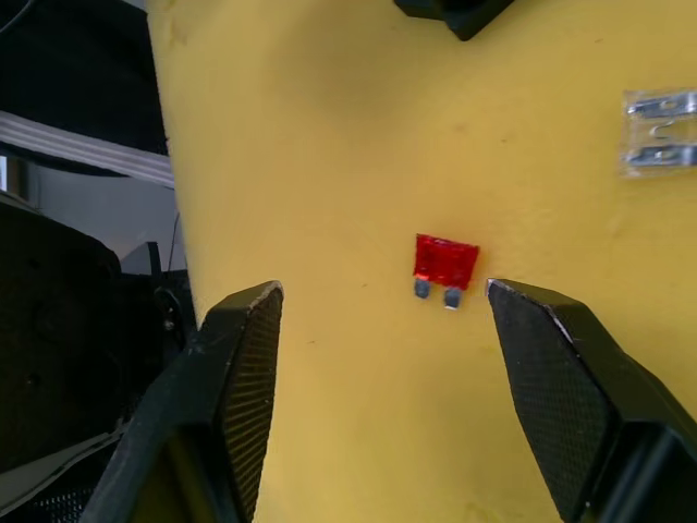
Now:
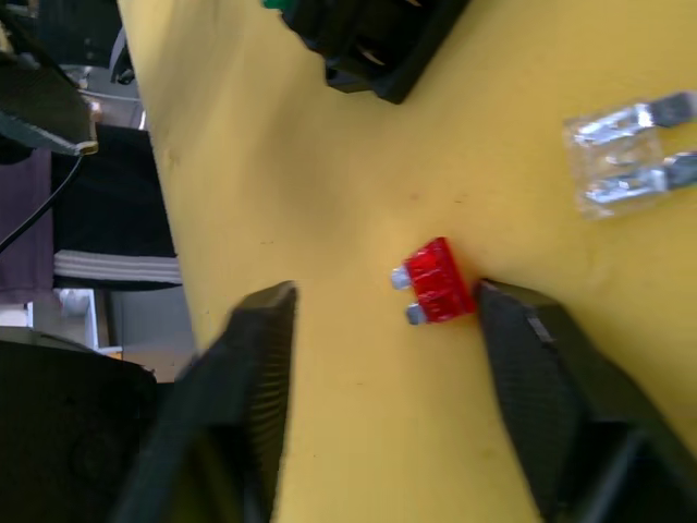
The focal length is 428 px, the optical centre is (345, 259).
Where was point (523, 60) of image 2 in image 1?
[598, 28]
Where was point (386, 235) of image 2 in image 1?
[424, 158]
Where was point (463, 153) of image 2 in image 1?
[519, 99]
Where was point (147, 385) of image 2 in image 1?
[110, 261]
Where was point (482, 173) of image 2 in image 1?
[534, 121]
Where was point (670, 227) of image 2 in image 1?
[683, 195]
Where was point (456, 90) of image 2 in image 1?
[527, 40]
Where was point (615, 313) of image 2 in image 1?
[621, 254]
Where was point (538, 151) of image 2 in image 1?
[590, 113]
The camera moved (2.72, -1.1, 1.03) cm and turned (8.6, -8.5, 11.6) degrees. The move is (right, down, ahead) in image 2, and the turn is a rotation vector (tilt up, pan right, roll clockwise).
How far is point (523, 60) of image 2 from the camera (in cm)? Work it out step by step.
Match in image 1: (598, 28)
Lens distortion: small
With the camera's turn undone = (598, 28) rotated by (-8.6, 8.5, -11.6) degrees = (619, 36)
Parallax in x = 619 - 523 = 96 px
Pixels from centre = 619 - 345 = 274 px
Depth = (focal length × move right - pixels from centre × move ahead) / parallax = (428 × 2.72 - 274 × 1.03) / 96 = (1164.16 - 282.22) / 96 = 881.94 / 96 = 9.2 cm
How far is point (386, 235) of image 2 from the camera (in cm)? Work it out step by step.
Match in image 1: (424, 158)
Lens distortion: small
With the camera's turn undone = (424, 158) rotated by (-8.6, 8.5, -11.6) degrees = (473, 201)
Parallax in x = 473 - 386 = 87 px
Pixels from centre = 473 - 345 = 128 px
Depth = (focal length × move right - pixels from centre × move ahead) / parallax = (428 × 2.72 - 128 × 1.03) / 87 = (1164.16 - 131.84) / 87 = 1032.32 / 87 = 11.9 cm
